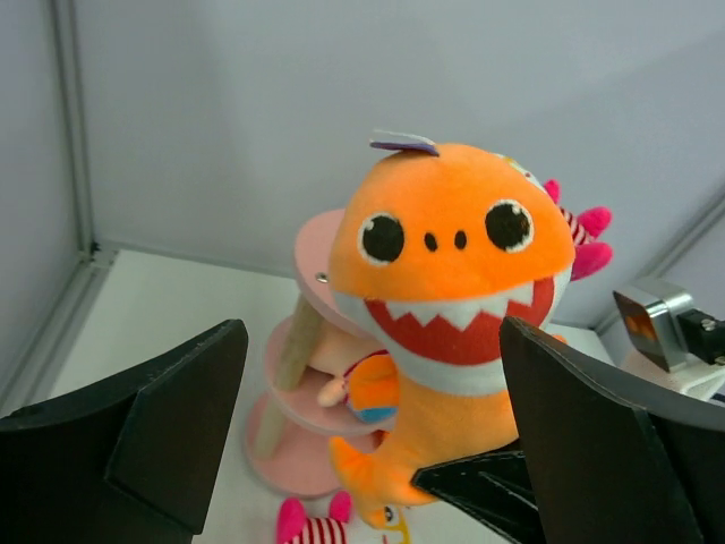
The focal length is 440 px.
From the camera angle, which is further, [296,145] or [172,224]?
[172,224]

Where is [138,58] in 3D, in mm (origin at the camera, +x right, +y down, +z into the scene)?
(-328, -306, 626)

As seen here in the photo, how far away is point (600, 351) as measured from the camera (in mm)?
1073

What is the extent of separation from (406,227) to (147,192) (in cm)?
70.9

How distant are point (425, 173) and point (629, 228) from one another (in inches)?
35.78

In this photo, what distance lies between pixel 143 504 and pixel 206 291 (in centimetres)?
76.7

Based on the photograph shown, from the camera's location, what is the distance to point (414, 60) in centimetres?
66.7

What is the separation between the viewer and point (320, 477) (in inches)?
23.69

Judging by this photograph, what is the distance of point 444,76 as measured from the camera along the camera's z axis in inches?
27.06

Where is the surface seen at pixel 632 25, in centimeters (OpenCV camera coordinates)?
(40.2, -37.5, 66.5)

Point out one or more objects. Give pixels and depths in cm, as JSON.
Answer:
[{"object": "orange fish-like stuffed toy", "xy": [453, 285], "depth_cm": 19.1}]

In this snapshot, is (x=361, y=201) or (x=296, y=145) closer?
(x=361, y=201)

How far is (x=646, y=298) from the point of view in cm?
23.0

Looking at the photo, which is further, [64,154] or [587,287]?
[587,287]

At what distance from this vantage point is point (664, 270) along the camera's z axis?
1.004 meters

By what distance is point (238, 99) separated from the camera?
67.8 centimetres

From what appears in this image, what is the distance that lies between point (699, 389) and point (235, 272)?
78.0 cm

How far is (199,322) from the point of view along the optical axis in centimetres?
75.4
